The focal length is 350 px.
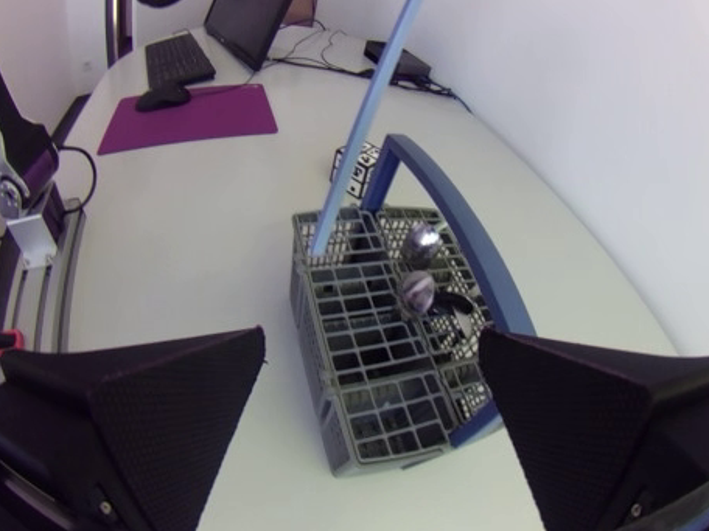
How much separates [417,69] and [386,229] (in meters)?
0.816

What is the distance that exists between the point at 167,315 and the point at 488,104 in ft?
2.847

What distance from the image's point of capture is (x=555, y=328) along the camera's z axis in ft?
1.418

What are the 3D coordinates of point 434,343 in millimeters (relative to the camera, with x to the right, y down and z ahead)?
(58, 58, 252)

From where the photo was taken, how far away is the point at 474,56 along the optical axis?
80.5 centimetres

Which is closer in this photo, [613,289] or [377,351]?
[377,351]

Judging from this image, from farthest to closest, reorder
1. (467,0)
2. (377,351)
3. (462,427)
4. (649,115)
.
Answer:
(467,0)
(649,115)
(377,351)
(462,427)

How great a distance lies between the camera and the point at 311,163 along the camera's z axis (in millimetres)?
565

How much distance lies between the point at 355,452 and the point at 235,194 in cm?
40.1

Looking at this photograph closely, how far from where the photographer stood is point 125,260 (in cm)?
37.4

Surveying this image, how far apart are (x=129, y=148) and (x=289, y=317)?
0.439m

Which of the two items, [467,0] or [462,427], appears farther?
[467,0]

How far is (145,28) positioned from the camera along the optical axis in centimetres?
124.3

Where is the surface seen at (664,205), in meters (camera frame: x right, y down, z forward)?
(0.564, -0.101, 0.454)

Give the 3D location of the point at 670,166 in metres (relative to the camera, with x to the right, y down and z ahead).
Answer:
(0.564, -0.169, 0.424)

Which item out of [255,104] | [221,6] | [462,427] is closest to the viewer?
[462,427]

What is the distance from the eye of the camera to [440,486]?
28.2cm

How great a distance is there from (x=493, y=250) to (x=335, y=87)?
0.763m

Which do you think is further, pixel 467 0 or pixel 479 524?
pixel 467 0

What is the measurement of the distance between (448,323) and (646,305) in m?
0.556

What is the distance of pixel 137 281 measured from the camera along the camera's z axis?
1.183 ft

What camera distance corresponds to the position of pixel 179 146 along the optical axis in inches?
21.06

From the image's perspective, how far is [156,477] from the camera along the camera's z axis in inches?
1.94
